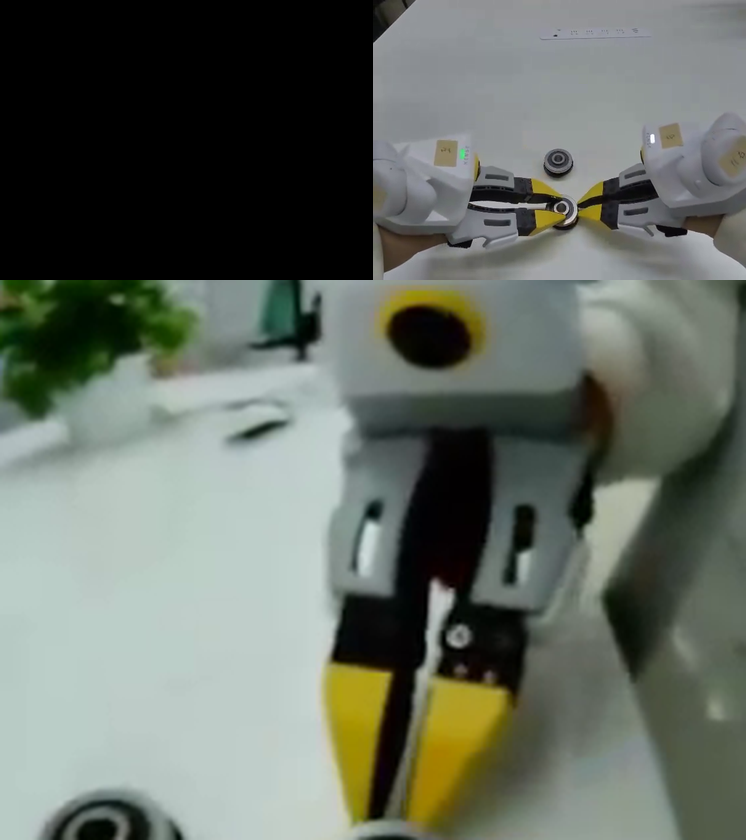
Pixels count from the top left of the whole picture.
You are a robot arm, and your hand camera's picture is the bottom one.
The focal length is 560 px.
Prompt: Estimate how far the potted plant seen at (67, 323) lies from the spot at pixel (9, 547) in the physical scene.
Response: 0.420 metres

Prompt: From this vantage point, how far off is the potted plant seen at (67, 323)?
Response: 0.648 metres

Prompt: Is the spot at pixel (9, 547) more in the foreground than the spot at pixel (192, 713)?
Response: No

